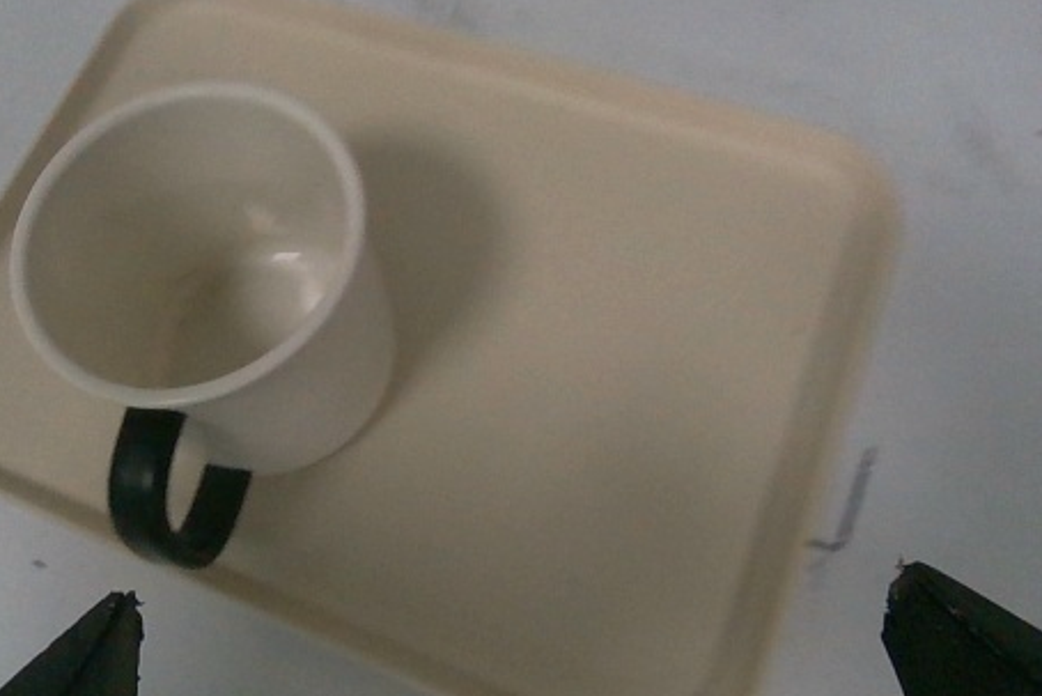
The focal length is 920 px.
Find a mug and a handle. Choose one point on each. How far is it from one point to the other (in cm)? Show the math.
Mug: pixel (198, 283), depth ≈ 32.2 cm
Handle: pixel (141, 462), depth ≈ 23.2 cm
Difference across the image ≈ 5.6 cm
Depth difference = 32.2 − 23.2 = 9.0 cm
Total distance = √(difference across the image² + depth difference²) = √(5.6² + 9.0²) = 10.6 cm
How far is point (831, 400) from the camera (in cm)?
28.7
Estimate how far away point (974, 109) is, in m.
0.32
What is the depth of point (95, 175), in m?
0.26
